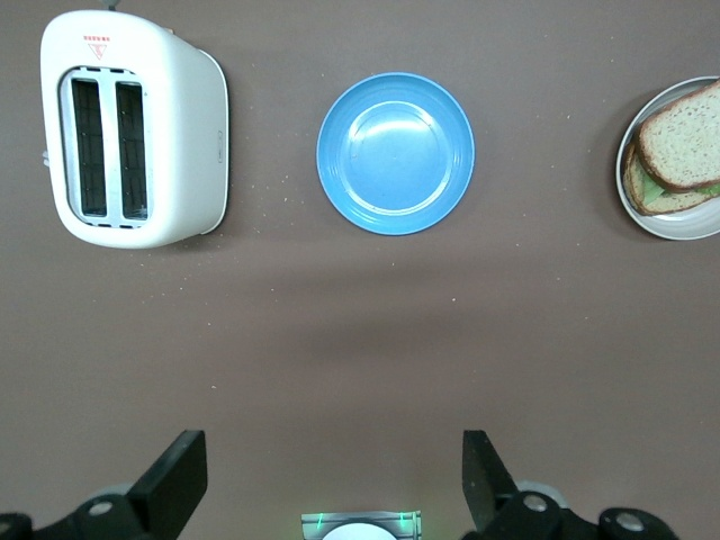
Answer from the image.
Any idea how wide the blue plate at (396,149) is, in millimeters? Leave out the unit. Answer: 197
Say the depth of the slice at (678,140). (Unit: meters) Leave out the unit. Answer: 0.50
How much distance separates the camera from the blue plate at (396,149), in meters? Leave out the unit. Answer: 0.56
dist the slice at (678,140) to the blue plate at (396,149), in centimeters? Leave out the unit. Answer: 33
